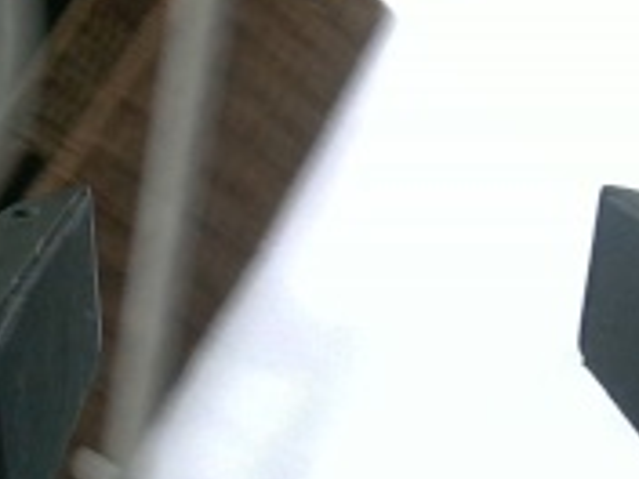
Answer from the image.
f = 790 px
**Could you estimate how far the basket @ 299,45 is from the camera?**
0.453 meters

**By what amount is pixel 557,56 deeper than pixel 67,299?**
0.280 meters

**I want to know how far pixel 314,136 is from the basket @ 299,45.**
0.053 meters

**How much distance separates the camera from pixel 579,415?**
0.258 meters

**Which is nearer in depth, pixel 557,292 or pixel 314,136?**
pixel 557,292

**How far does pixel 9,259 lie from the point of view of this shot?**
0.080 meters

